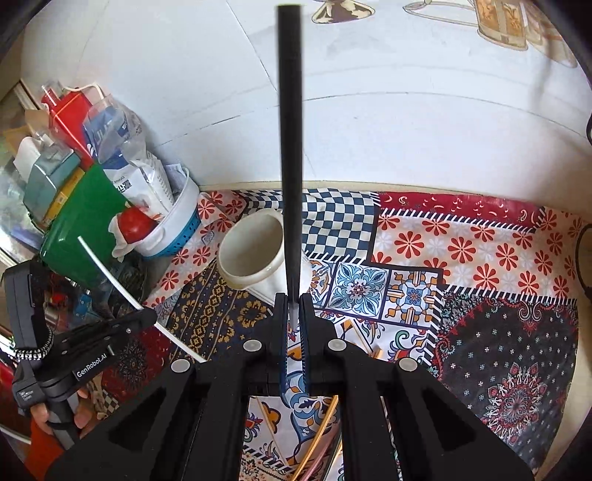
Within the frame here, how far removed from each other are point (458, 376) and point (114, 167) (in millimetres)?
519

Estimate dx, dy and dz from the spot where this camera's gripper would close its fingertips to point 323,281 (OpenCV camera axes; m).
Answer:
(0.042, 0.011, 0.160)

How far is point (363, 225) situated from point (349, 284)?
8.9 cm

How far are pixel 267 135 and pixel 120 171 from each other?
0.23 meters

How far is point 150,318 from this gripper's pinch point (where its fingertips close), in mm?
161

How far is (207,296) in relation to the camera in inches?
13.75

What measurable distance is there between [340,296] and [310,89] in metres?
0.24

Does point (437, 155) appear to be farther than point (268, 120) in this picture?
No

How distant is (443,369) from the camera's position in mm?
175

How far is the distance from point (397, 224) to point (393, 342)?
0.513ft

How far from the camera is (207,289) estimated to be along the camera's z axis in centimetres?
35.7

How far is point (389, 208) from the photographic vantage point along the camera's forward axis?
296mm

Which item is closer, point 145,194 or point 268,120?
point 268,120

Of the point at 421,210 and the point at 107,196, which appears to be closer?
the point at 421,210

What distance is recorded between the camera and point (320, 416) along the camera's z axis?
7.87 inches

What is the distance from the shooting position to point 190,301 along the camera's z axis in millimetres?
358

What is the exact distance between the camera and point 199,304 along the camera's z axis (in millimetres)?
347

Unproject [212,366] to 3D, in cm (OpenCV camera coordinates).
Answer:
(-2.7, 4.3, 6.9)

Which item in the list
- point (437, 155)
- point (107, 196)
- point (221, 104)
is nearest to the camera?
point (437, 155)

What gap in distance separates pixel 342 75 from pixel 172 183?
36.1 cm

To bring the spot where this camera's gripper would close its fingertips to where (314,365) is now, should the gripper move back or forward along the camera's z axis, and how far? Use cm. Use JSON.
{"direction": "back", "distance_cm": 5.6}

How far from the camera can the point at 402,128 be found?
200 mm

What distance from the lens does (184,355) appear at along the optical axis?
1.001ft

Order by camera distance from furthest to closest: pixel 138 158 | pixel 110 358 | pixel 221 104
pixel 138 158, pixel 221 104, pixel 110 358

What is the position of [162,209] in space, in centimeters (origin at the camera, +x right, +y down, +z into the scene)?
(-20.9, -5.7, 33.4)

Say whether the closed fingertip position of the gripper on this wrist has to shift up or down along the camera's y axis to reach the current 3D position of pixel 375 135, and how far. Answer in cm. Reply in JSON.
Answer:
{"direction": "up", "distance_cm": 15.9}

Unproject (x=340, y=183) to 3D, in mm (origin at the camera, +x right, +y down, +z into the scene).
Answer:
(71, -85, 307)
